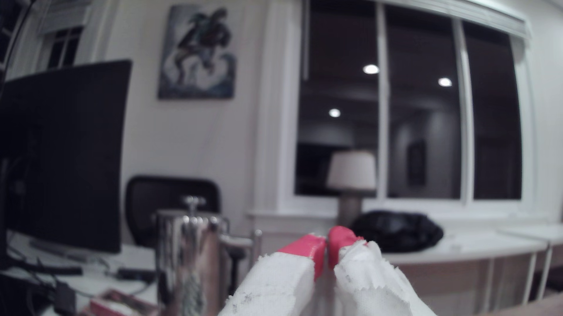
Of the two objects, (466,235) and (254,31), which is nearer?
(466,235)

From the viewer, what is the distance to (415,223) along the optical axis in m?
1.194

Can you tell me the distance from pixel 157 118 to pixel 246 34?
623 millimetres

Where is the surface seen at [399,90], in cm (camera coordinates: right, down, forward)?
(51.5, -37.4, 171.2)

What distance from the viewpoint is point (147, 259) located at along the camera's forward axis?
100.1 centimetres

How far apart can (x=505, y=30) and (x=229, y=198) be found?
5.967 ft

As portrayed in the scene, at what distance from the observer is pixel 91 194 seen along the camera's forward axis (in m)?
0.697

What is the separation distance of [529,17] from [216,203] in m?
2.211

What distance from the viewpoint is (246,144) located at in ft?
5.542

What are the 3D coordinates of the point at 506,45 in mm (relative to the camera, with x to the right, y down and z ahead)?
(1266, -726, 1694)

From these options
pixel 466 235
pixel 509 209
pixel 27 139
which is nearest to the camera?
pixel 27 139

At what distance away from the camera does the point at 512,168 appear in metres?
1.646

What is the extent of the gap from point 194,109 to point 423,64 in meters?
1.188

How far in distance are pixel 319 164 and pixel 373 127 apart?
316mm

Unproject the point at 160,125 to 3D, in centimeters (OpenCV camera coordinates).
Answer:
(-67.9, -20.1, 170.6)

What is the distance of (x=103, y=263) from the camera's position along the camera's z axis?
34.29 inches

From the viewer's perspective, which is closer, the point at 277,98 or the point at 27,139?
the point at 27,139

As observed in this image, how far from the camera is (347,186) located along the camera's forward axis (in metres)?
1.449

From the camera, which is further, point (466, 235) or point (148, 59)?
point (148, 59)

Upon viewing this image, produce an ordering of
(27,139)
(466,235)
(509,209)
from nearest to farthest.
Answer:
1. (27,139)
2. (466,235)
3. (509,209)

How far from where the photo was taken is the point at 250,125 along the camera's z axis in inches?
66.71

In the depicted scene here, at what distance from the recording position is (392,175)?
1.682m

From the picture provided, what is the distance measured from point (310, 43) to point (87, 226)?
1.398 meters
